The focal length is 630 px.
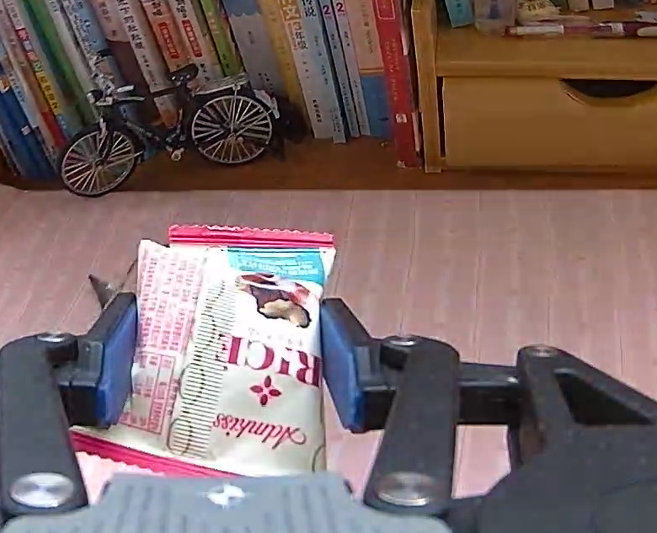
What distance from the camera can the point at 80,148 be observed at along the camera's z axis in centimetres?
43.8

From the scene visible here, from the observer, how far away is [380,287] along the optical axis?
0.383 metres

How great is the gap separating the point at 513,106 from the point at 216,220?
0.717ft

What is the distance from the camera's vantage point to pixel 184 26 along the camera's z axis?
0.409 meters

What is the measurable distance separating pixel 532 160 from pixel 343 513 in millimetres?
387

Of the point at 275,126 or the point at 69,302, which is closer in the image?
the point at 69,302

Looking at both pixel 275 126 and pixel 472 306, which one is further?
pixel 275 126

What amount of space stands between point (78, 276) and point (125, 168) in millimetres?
101

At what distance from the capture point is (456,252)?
15.34 inches

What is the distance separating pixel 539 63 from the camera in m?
0.358

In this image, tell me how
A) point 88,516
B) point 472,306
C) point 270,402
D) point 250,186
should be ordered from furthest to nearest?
point 250,186 > point 472,306 > point 270,402 > point 88,516

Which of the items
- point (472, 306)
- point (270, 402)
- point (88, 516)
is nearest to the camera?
point (88, 516)

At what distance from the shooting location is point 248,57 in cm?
45.7

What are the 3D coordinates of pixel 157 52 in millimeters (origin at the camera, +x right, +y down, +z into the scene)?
(-125, -157, 432)

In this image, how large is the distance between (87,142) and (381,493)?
17.05 inches

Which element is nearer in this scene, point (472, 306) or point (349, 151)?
point (472, 306)

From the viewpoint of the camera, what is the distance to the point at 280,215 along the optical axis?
17.04 inches

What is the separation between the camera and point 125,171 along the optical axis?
18.73 inches

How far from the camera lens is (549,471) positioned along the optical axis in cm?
6.3

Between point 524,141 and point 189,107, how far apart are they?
237mm

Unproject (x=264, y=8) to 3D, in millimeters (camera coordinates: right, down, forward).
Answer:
(-42, -179, 411)

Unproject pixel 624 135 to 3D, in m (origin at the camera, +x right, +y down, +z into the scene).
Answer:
(0.199, -0.078, 0.378)

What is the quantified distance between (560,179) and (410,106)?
0.383 ft
